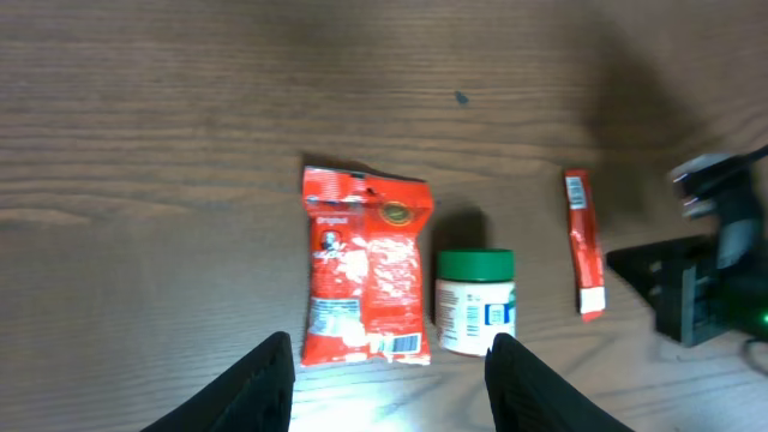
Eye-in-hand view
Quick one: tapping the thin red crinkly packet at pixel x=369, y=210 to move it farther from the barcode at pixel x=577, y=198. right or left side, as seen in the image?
right
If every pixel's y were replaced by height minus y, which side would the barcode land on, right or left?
right
